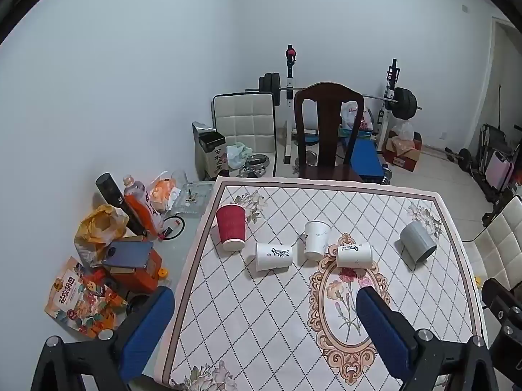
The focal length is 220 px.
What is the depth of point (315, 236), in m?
0.56
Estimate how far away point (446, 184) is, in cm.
181.5
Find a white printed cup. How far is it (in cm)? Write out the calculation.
Location: (271, 255)
Edges: (255, 257), (292, 257)
Size in pixels = 292 - 255 = 37 px
Actual size: about 9.2 cm
Depth = focal length * actual size / size in pixels = 220 * 9.2 / 37 = 54.7 cm
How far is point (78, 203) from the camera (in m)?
0.45
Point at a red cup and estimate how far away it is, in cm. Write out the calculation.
Location: (230, 216)
Edges: (230, 204), (232, 251)
Size in pixels = sqrt((232 - 230)^2 + (251 - 204)^2) = 47 px
Actual size: about 12.9 cm
Depth = focal length * actual size / size in pixels = 220 * 12.9 / 47 = 60.4 cm
